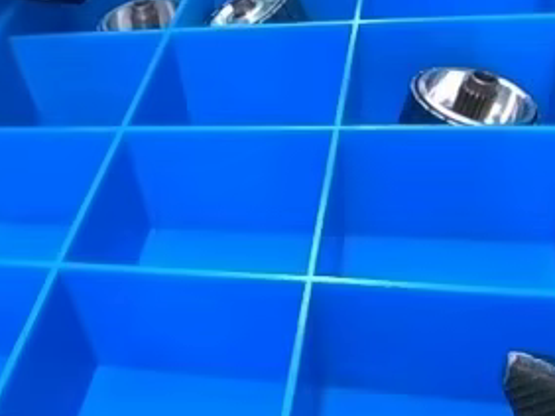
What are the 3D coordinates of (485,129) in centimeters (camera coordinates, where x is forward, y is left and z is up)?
(19.3, -4.7, 1.7)

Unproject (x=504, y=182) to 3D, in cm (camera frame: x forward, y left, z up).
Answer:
(20.2, -5.4, 0.5)

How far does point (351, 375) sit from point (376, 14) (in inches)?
5.49

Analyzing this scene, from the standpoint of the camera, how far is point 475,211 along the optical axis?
20.9 centimetres

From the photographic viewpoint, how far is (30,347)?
0.154m

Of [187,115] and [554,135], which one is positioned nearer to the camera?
[554,135]

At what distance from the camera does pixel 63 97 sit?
10.04 inches

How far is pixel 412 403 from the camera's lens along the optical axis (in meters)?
0.181

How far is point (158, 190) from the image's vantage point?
21.7 centimetres

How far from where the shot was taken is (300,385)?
0.483ft

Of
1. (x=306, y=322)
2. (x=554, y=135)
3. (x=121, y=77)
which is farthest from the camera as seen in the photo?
(x=121, y=77)

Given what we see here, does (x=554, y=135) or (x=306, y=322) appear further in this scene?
(x=554, y=135)

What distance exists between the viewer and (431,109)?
0.219m

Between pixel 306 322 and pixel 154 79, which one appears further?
pixel 154 79

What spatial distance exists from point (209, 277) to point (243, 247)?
0.182 feet

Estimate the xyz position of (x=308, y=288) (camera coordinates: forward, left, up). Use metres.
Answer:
(0.160, -0.006, -0.017)

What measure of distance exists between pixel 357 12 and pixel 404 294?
0.108 meters

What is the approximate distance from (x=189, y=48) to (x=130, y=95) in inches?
1.05

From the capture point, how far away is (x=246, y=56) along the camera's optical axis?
23.7cm

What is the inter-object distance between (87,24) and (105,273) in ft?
0.464

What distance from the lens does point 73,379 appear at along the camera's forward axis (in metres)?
0.176

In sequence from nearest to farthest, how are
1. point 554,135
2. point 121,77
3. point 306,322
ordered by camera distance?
point 306,322
point 554,135
point 121,77
